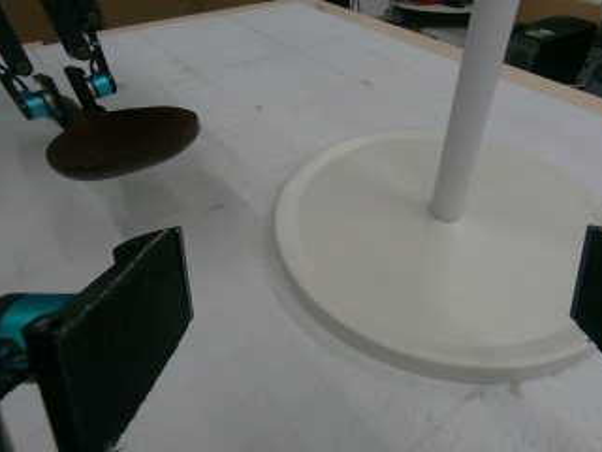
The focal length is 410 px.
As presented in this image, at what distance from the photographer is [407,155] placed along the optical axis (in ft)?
0.952

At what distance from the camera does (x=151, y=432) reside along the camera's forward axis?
0.547ft

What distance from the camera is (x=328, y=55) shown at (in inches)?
18.91

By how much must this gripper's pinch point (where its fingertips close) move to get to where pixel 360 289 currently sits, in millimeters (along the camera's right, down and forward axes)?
(11, 25, 90)

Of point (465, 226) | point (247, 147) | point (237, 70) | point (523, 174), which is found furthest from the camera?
point (237, 70)

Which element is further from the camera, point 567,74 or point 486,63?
point 567,74

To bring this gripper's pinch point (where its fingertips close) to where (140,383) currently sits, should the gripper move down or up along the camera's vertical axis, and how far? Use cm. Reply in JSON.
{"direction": "down", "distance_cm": 2.1}

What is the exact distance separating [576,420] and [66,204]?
0.309m

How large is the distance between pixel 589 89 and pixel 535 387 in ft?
5.692

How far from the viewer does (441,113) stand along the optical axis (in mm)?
362

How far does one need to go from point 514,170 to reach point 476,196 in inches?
1.77

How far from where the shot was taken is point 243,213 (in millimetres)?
267

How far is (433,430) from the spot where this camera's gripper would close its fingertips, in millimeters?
95

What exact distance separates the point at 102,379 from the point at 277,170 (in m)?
0.248

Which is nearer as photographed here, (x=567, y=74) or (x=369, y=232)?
(x=369, y=232)

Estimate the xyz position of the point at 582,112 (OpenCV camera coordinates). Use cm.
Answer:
(26.0, -10.6, 35.5)

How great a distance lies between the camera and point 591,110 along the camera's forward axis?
0.359m

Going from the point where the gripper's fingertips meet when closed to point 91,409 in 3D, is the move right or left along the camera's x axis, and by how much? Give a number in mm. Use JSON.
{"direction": "left", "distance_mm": 49}

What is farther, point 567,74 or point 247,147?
point 567,74

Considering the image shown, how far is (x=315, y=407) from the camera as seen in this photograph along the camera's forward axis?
16.9cm

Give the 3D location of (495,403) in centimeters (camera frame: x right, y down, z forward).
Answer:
(8.1, 7.4, 16.4)

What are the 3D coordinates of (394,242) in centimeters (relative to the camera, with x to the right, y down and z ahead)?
(5.2, 0.9, 22.5)

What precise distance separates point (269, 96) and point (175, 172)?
0.458ft

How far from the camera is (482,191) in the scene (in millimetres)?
255

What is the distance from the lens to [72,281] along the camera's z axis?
230 millimetres

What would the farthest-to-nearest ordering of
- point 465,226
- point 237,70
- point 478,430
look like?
point 237,70 → point 465,226 → point 478,430

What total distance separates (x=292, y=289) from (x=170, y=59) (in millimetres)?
380
